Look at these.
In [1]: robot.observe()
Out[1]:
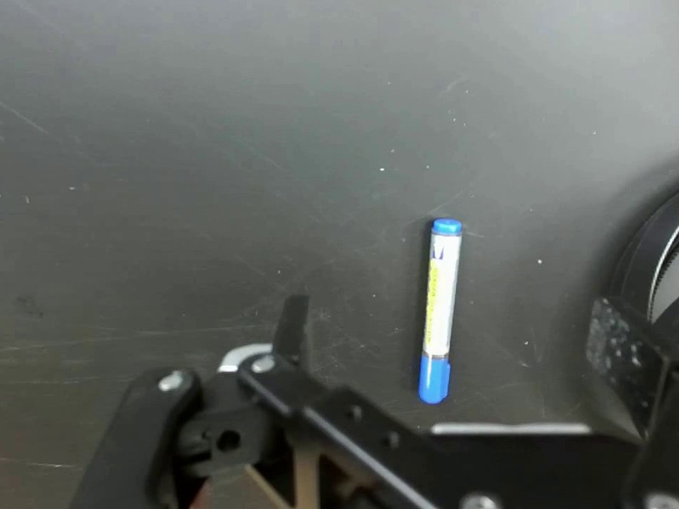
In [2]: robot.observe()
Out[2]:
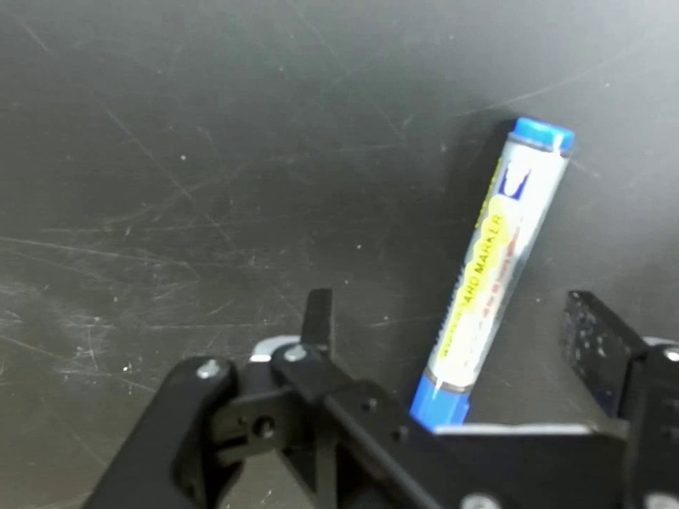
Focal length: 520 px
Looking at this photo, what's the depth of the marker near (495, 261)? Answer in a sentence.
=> In camera coordinates, the marker near (495, 261) has a depth of 15.9 cm.
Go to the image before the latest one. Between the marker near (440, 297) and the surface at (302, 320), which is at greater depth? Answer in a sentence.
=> Between the marker near (440, 297) and the surface at (302, 320), the object deeper in the scene is the marker near (440, 297).
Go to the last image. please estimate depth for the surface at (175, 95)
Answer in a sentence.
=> The surface at (175, 95) has a depth from the camera of 16.6 cm.
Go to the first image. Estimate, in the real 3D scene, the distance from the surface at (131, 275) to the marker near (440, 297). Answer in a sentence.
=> The real-world distance between the surface at (131, 275) and the marker near (440, 297) is approximately 20.4 cm.
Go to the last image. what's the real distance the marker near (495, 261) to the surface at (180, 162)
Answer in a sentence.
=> In the real scene, the marker near (495, 261) and the surface at (180, 162) are separated by 10.7 cm, point to point.
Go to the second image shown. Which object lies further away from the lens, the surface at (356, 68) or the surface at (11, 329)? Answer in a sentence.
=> Comparing the surface at (356, 68) with the surface at (11, 329), the object at greater depth is the surface at (11, 329).
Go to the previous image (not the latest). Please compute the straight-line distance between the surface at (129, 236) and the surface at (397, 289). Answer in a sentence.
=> The surface at (129, 236) and the surface at (397, 289) sit about 17.9 cm from each other.
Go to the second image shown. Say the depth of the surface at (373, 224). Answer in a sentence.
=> Along the camera's viewing axis, the surface at (373, 224) is 17.7 cm out.
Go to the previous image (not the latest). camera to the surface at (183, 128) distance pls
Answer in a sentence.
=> In camera coordinates, the surface at (183, 128) has a depth of 32.0 cm.
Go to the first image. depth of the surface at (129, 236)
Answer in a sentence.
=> The z-distance from the camera to the surface at (129, 236) is 34.2 cm.
